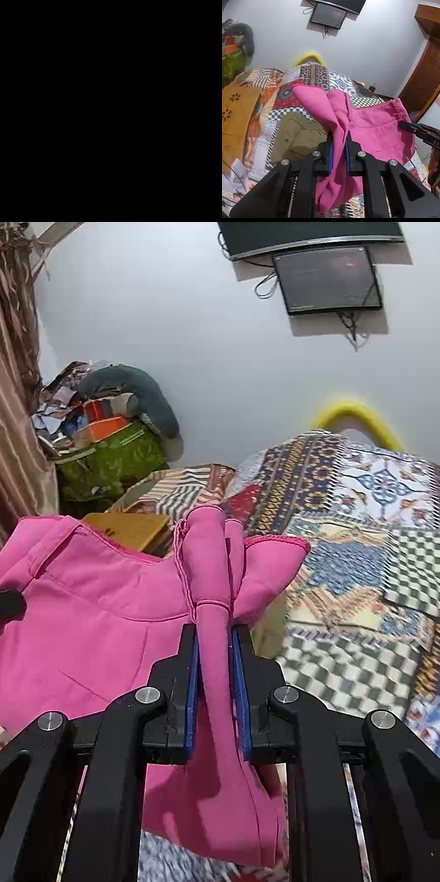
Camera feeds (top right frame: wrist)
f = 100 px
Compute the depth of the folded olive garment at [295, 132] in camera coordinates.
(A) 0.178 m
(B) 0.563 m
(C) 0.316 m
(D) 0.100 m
(C) 0.316 m

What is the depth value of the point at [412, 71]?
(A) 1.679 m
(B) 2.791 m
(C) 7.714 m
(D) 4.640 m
(A) 1.679 m

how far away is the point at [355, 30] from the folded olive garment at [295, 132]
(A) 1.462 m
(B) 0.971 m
(A) 1.462 m

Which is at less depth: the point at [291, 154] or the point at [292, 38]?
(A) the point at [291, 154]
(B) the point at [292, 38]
(A) the point at [291, 154]

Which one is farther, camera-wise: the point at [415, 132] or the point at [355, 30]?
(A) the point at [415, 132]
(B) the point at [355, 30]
(B) the point at [355, 30]

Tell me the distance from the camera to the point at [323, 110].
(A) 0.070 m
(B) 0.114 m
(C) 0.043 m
(B) 0.114 m

